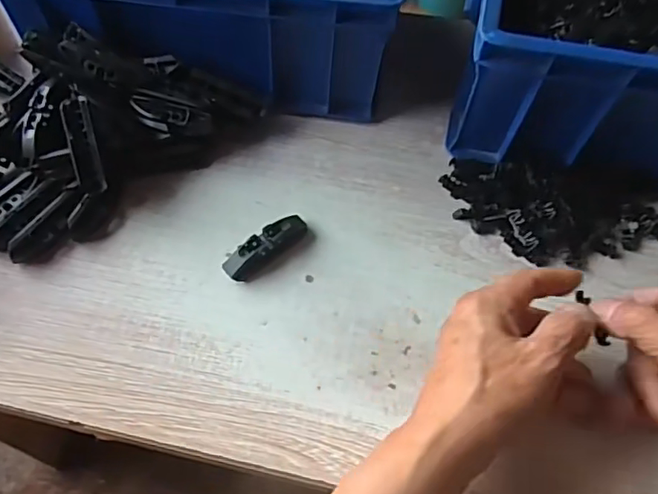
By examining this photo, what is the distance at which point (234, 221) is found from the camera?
0.442 metres

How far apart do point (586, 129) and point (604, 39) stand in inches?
2.47

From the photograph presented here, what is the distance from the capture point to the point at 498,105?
436 millimetres

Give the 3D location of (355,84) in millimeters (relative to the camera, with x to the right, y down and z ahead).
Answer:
(20, -134, 467)

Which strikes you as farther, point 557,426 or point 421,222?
point 421,222

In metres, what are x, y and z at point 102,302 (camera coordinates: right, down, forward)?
(-0.169, 0.041, 0.399)

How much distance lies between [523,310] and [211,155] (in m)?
0.269

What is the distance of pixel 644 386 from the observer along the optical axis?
360 millimetres

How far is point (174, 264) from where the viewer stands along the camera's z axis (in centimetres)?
42.1

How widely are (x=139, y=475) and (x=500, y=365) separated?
0.936 m

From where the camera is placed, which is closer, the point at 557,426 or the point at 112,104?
the point at 557,426

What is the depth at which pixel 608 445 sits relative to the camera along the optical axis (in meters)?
0.359

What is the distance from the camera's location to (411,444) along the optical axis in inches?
11.62

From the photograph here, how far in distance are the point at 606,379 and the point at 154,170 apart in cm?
36.0

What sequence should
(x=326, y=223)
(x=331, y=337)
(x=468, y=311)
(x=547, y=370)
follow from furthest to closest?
(x=326, y=223)
(x=331, y=337)
(x=468, y=311)
(x=547, y=370)

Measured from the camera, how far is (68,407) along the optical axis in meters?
0.359

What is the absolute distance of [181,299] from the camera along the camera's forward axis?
40.6 centimetres

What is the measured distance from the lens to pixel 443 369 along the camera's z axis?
322 millimetres

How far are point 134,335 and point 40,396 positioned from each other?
0.240ft

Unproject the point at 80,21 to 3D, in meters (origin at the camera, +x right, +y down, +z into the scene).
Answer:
(-0.204, -0.185, 0.436)

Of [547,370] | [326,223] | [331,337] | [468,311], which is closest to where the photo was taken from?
[547,370]

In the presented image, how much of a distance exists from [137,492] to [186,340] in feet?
2.612

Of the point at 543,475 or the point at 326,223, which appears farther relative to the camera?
the point at 326,223
